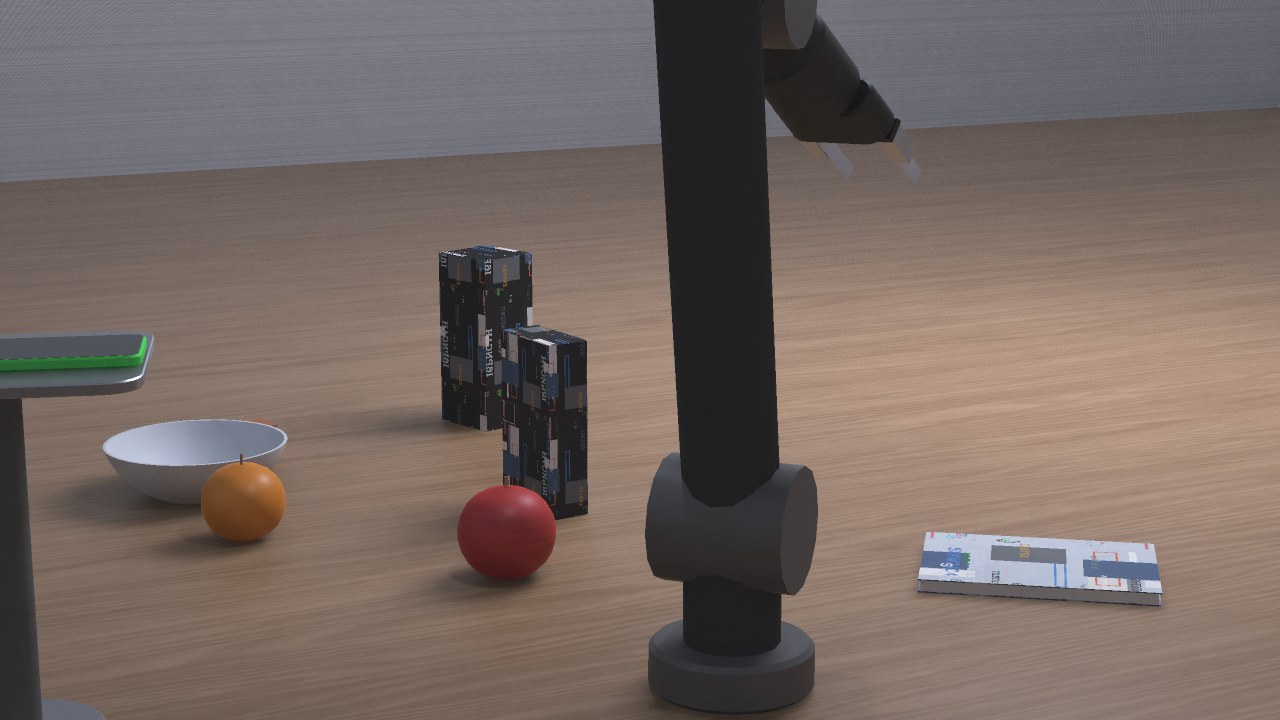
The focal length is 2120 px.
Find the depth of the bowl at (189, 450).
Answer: Around 2.1 m
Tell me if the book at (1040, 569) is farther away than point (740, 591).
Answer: Yes
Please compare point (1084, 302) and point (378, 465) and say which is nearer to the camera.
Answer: Point (378, 465)
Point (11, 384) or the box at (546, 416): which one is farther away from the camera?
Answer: The box at (546, 416)
